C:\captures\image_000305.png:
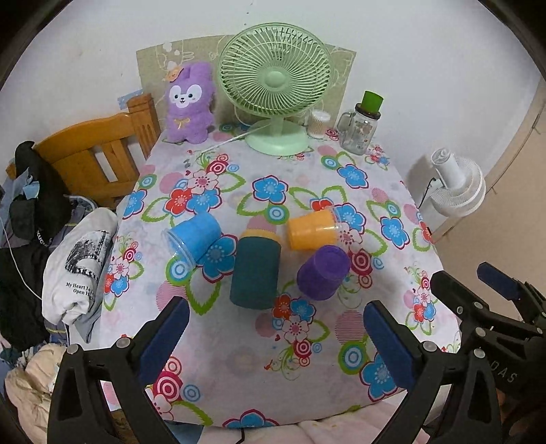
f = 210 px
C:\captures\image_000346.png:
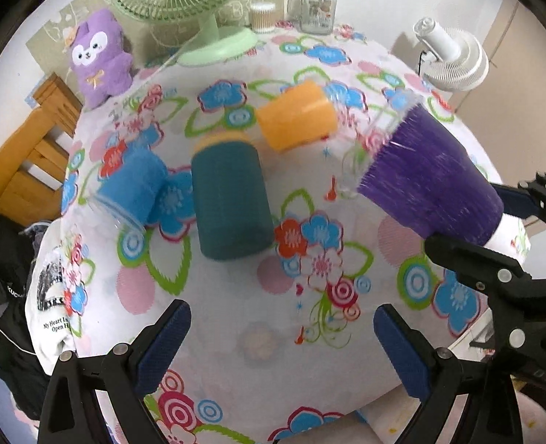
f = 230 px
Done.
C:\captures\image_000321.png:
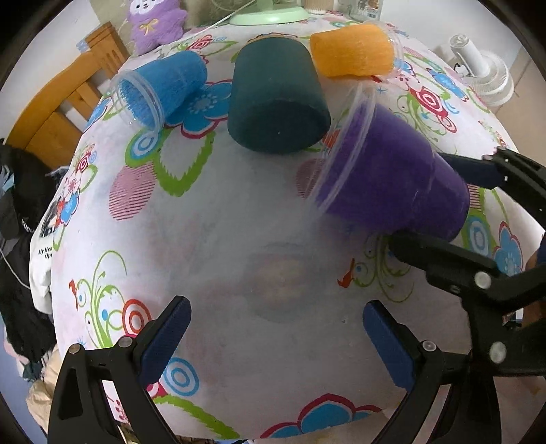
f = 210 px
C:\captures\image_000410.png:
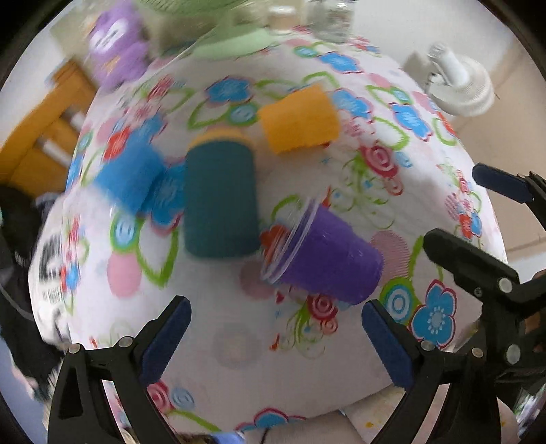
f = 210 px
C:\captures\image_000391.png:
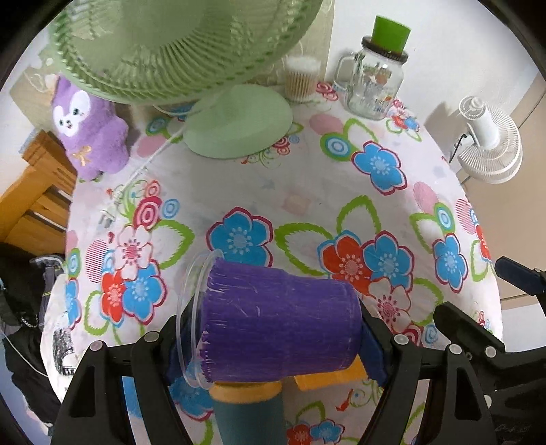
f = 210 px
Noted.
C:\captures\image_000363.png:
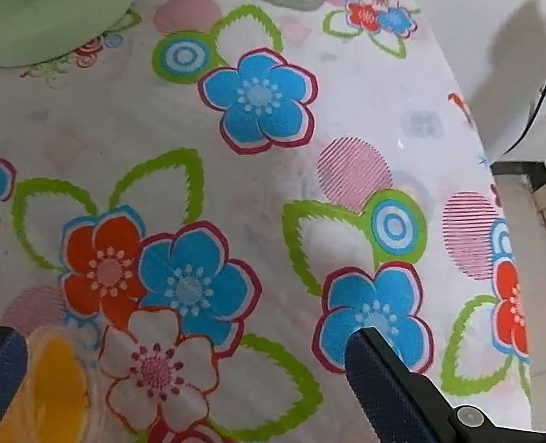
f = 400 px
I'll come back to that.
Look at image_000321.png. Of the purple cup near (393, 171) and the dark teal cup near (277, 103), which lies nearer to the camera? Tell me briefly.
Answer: The purple cup is closest.
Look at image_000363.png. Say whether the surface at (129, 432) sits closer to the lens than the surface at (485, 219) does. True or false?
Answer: true
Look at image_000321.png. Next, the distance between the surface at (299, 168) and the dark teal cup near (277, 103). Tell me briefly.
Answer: About 0.051 m, straight-line.
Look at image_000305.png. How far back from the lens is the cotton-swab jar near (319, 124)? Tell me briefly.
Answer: About 0.529 m.
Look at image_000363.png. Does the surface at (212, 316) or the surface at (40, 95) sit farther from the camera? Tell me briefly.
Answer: The surface at (40, 95) is further away.
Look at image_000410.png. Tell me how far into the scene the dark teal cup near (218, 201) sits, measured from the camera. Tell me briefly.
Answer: Maybe 0.157 m.
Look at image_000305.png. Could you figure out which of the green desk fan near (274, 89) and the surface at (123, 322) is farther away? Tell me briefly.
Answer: Farther: the green desk fan near (274, 89)
